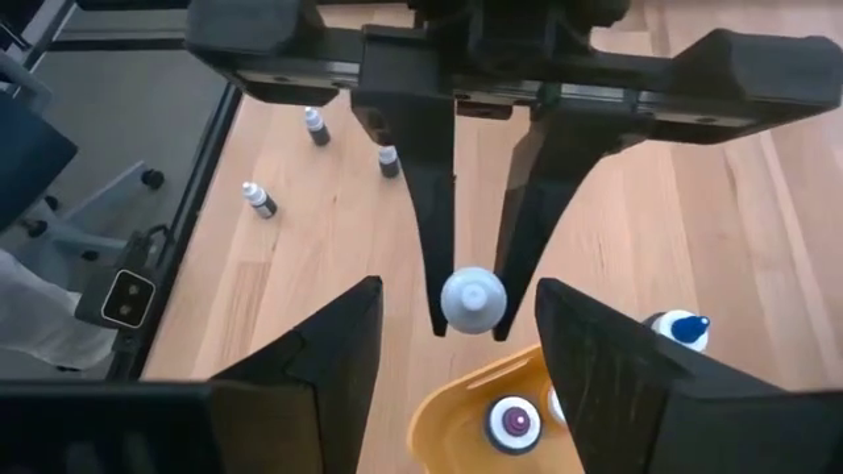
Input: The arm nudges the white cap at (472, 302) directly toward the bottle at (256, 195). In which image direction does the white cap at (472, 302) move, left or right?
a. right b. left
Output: b
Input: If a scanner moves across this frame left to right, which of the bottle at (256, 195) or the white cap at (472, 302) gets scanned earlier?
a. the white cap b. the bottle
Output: b
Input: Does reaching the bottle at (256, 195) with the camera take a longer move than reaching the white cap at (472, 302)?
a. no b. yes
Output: b
